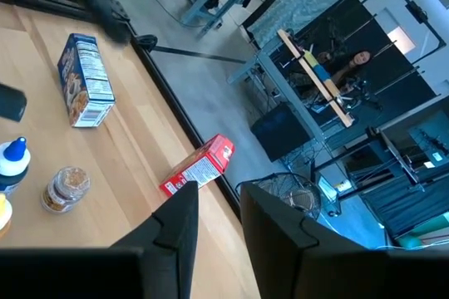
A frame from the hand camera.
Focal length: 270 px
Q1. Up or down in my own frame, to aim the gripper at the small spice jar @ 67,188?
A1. It's down.

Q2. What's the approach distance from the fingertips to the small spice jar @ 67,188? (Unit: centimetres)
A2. Close to 17 centimetres.

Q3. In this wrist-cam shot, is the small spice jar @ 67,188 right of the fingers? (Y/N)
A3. N

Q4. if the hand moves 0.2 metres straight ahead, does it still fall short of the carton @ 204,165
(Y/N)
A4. Y

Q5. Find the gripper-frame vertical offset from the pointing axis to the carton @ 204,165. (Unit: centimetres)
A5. It's 11 centimetres down.

